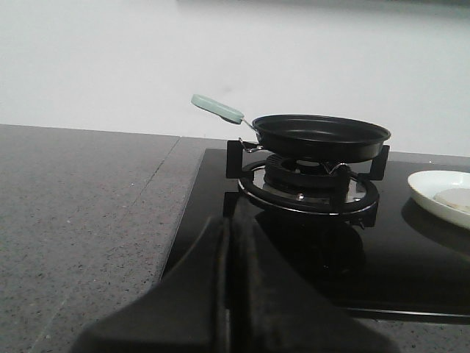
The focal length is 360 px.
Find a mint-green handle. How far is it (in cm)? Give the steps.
Position in the image: (228, 113)
Edge pixels: (192, 96), (241, 120)
Apparent size = sqrt((241 - 192)^2 + (120 - 96)^2) = 55 px
Real size ≈ 5.8 cm
Depth = focal length * real size / apparent size = 360 * 5.8 / 55 = 38.0 cm
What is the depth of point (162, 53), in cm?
69.8
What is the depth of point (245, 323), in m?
0.08
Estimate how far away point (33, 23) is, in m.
0.68
